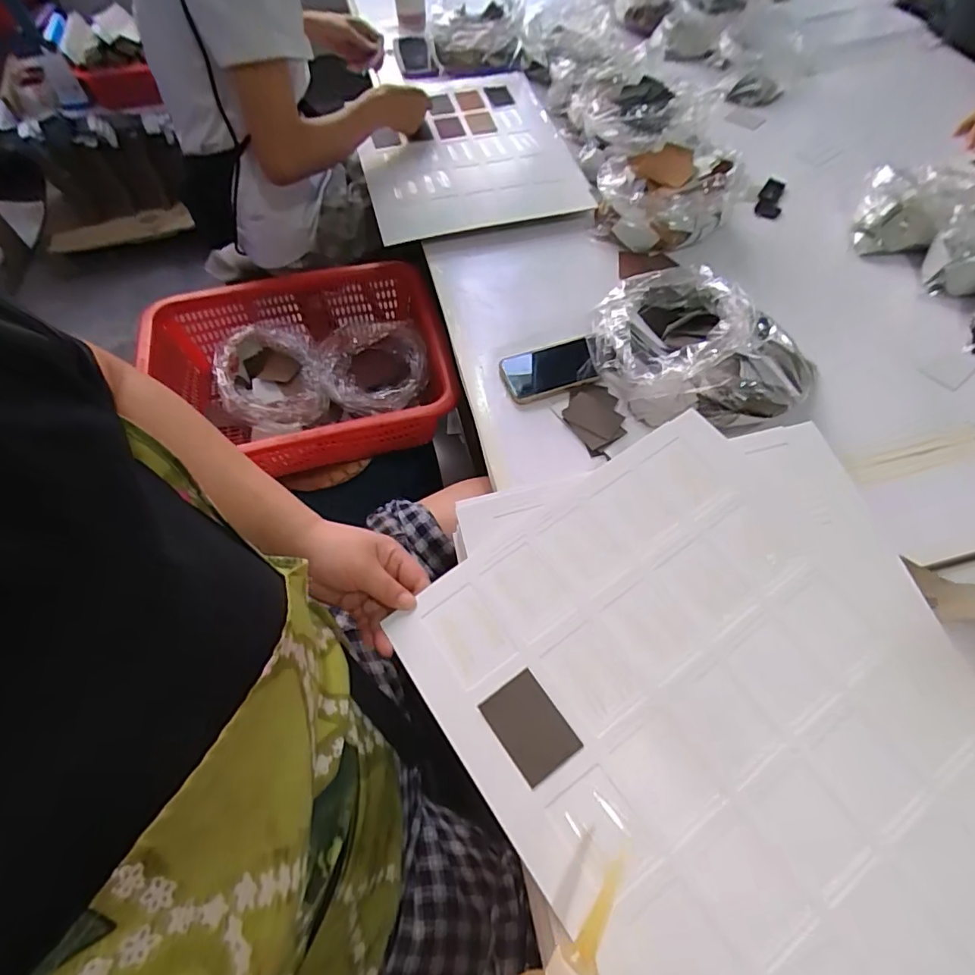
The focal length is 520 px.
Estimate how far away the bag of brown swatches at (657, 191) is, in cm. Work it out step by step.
Edge pixels: (596, 184), (736, 184)
Real size ≈ 22.0 cm
Apparent size = 736 − 596 = 140 px
Depth = focal length × real size / apparent size = 520 × 22.0 / 140 = 81.7 cm
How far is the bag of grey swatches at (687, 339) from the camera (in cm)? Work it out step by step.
Edge pixels: (593, 366), (813, 366)
Real size ≈ 26.7 cm
Apparent size = 813 − 593 = 220 px
Depth = focal length × real size / apparent size = 520 × 26.7 / 220 = 63.1 cm
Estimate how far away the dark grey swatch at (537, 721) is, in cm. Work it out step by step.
Edge pixels: (500, 686), (559, 768)
Real size ≈ 7.5 cm
Apparent size = √((559 − 500)² + (768 − 686)²) = 101 px
Depth = focal length × real size / apparent size = 520 × 7.5 / 101 = 38.6 cm
